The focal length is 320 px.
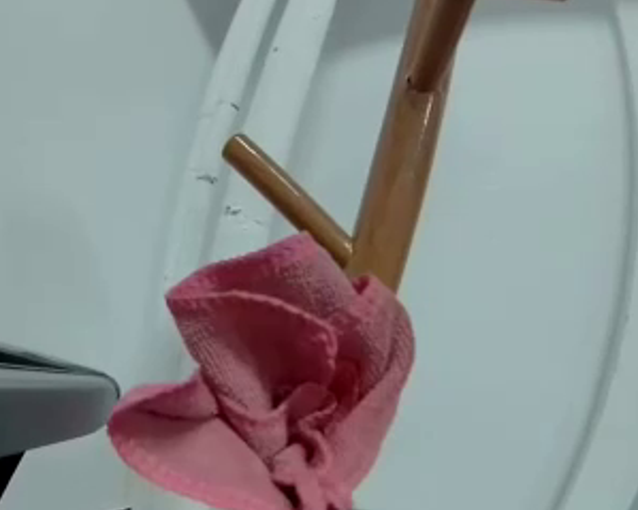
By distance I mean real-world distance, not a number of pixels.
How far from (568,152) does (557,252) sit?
149 millimetres

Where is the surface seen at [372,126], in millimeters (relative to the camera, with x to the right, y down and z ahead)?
(98, -241, 612)

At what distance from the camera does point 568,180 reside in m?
0.392

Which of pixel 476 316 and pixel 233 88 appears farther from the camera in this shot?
pixel 233 88

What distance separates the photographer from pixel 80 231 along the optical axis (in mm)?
532

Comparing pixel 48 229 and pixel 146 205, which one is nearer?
pixel 48 229

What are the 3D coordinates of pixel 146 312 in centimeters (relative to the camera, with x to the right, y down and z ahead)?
(-35.2, 10.3, 60.0)

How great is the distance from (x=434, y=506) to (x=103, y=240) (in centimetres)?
72.8

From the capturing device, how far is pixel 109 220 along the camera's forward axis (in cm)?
56.8

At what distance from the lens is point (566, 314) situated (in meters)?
0.348

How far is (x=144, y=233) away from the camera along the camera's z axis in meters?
0.608

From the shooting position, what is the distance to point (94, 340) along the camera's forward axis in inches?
21.08

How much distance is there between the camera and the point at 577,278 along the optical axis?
0.354m

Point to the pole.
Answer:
(423, 109)

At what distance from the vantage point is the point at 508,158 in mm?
450

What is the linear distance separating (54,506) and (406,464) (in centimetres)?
78.7

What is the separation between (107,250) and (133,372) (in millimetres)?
256

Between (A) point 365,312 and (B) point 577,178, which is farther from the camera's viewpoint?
(B) point 577,178

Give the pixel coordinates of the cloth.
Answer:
[282,391]
